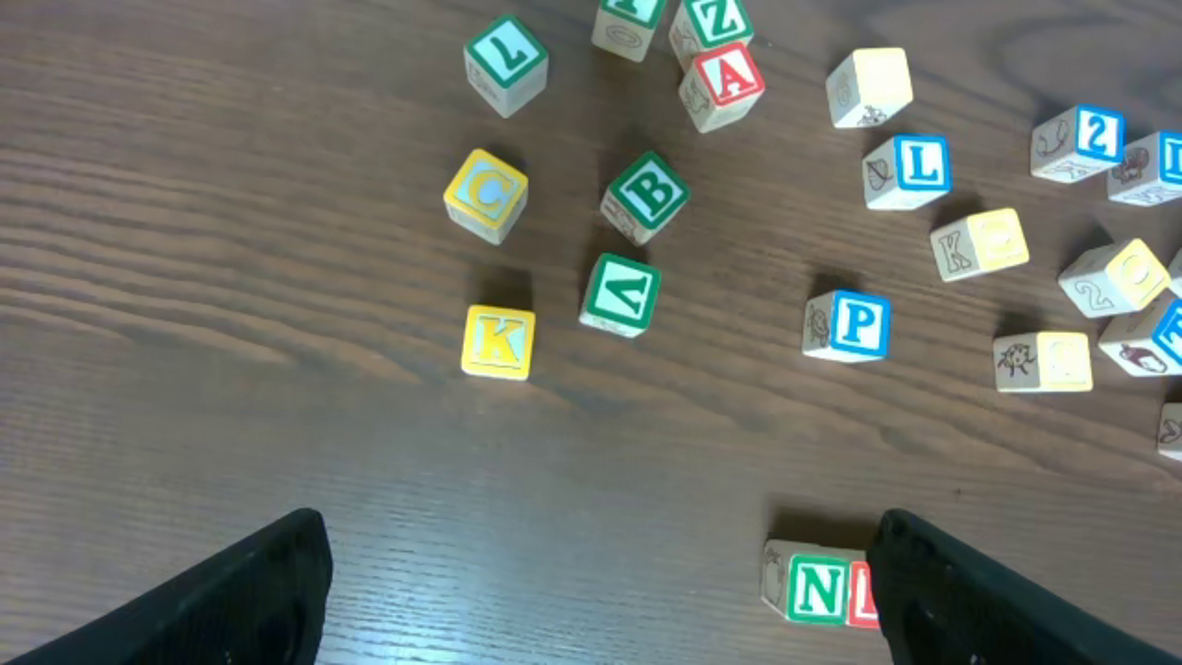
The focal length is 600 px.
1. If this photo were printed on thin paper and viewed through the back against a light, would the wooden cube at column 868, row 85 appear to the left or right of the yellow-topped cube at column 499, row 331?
left
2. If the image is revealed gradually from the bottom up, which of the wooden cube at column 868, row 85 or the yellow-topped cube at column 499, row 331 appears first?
the yellow-topped cube
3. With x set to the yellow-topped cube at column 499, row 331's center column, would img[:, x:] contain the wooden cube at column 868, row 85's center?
yes
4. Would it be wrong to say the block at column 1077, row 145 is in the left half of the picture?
yes
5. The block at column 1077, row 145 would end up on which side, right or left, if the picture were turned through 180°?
left
